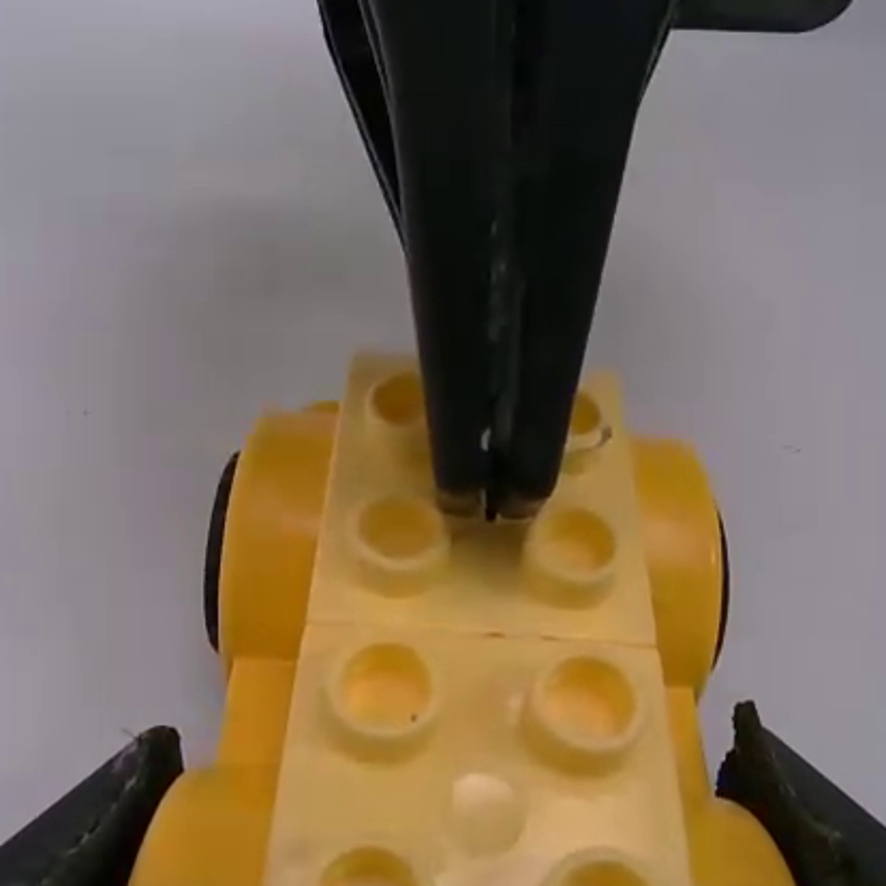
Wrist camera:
**Question:** Estimate the camera's range to the block located at (480, 827).
**Answer:** 6.2 cm

